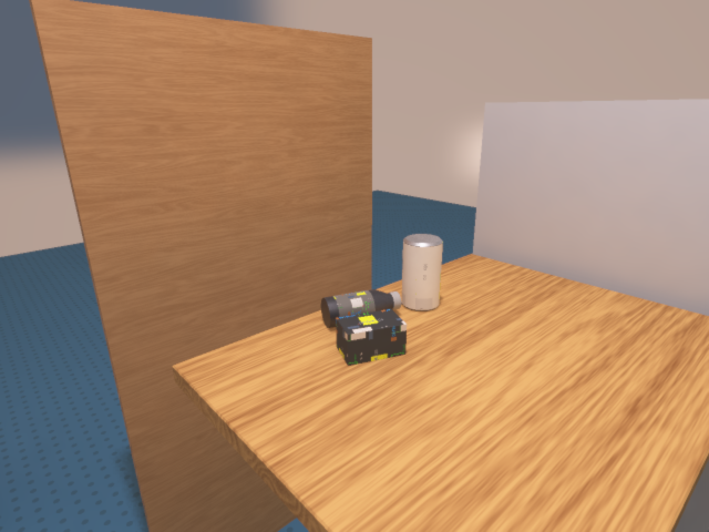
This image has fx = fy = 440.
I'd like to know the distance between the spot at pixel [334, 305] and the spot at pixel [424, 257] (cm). 16.8 cm
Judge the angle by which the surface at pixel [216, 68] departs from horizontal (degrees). 90°
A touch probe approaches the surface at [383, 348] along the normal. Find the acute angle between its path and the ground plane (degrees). 0°
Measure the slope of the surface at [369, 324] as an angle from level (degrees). 1°
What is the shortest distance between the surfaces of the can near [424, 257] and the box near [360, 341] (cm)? 10.1 cm
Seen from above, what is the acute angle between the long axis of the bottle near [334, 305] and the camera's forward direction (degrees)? 69°
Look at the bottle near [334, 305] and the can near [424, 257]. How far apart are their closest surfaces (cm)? 2.1 cm
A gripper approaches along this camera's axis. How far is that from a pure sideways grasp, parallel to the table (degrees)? 20°
